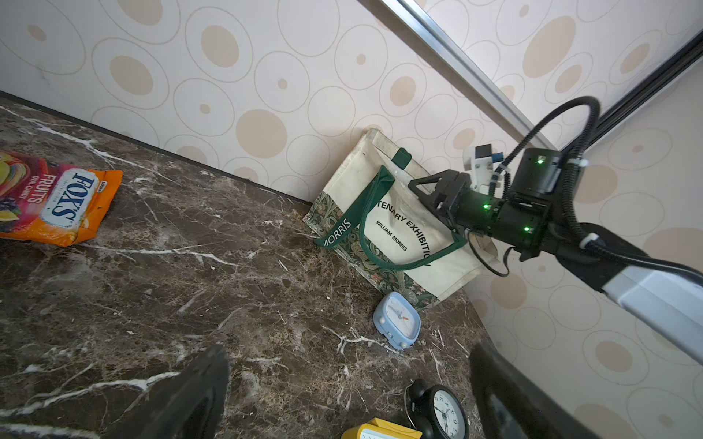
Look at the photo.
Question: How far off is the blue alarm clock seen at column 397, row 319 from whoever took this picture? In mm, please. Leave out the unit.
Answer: 498

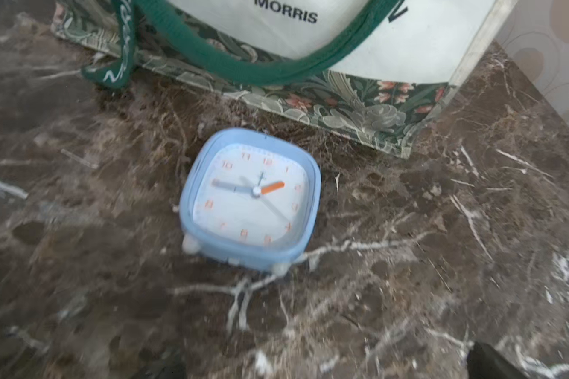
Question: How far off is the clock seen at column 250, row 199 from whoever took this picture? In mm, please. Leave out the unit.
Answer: 211

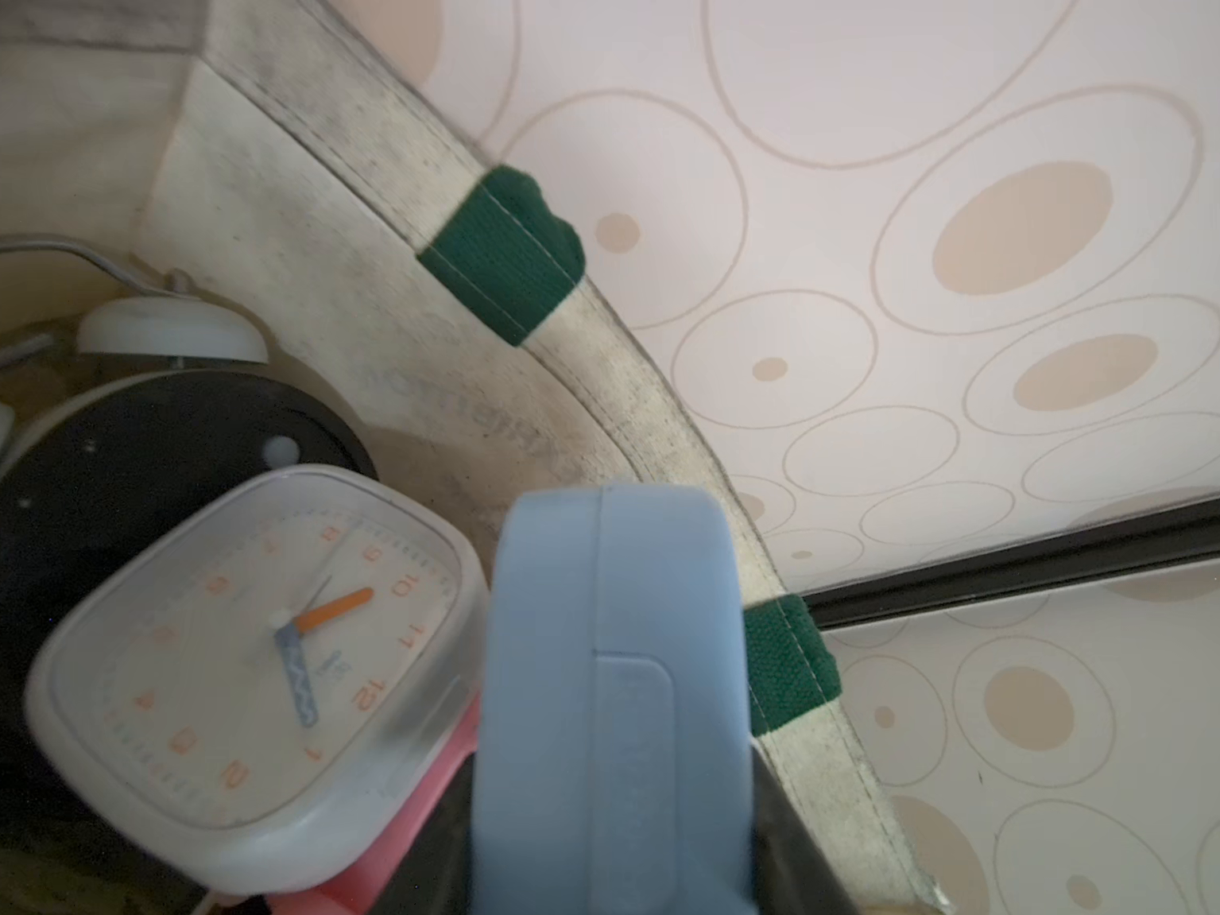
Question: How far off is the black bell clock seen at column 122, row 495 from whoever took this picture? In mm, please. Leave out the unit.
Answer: 143

